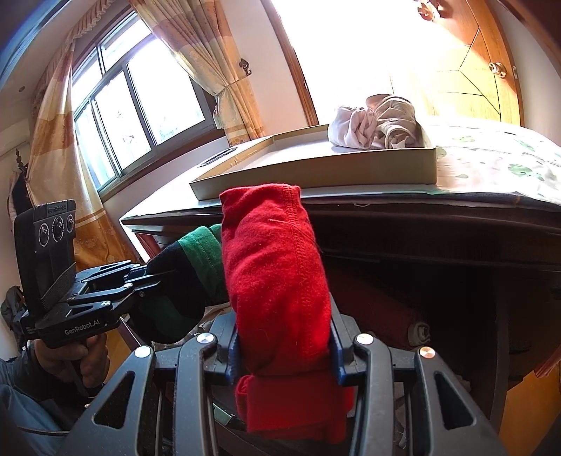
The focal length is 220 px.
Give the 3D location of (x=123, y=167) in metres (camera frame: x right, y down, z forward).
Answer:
(-1.471, -0.691, 1.498)

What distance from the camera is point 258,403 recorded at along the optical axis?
0.245 ft

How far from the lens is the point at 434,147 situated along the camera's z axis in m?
0.125

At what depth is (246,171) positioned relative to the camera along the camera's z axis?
22.5 cm

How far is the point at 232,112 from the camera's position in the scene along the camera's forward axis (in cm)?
104.2

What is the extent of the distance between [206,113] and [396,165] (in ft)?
4.563

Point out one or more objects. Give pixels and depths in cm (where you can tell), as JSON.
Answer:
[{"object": "rolled red underwear", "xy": [277, 274], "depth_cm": 9.1}, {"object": "curtained window", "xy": [133, 105]}]

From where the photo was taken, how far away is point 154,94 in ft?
3.634

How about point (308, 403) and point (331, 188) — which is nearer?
point (308, 403)

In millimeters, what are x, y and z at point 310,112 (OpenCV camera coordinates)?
(159, -772, 1112)

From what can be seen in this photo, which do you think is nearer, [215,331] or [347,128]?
[215,331]

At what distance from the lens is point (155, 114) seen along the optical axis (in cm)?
120.9

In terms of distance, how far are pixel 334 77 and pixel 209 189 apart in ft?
4.203

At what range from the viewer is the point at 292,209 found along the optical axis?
0.380 feet

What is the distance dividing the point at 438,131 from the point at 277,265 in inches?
15.80

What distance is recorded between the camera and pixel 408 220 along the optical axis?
0.432 feet

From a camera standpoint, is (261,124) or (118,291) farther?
(261,124)

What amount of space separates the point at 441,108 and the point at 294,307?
4.475 feet
